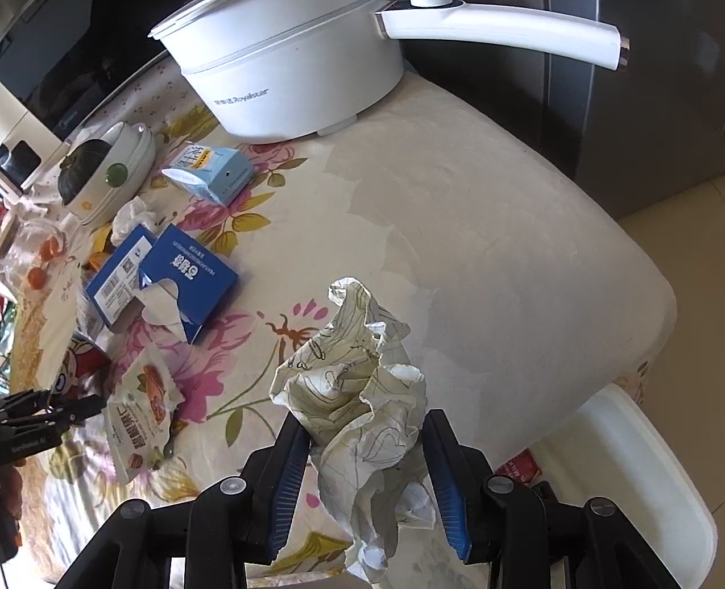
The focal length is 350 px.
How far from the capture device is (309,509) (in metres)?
0.17

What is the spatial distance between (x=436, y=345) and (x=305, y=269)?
0.355 ft

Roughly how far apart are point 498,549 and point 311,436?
70 mm

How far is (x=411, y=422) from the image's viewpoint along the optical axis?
97 millimetres

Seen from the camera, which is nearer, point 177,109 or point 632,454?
point 632,454

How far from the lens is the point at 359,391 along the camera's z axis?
10.9 cm

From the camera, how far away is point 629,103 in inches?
9.95

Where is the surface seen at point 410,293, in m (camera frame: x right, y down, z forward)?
(0.029, -0.001, 0.212)

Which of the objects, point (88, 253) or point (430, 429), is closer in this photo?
point (430, 429)

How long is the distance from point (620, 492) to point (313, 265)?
364mm

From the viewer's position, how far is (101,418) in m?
0.25

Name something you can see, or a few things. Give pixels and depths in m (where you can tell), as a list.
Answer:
- crumpled printed paper wrapper (359, 402): 0.108 m
- light blue milk carton (212, 169): 0.289 m
- white chair (659, 490)
- white electric pot (291, 61): 0.236 m

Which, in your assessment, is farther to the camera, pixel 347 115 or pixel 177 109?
pixel 177 109

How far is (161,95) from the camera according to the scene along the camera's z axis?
41.8 centimetres

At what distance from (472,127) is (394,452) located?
10.80 inches

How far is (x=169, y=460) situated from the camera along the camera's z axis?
8.12 inches

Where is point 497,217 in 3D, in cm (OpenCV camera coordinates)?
(9.0, -5.3, 22.0)

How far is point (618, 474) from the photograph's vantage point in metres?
0.23
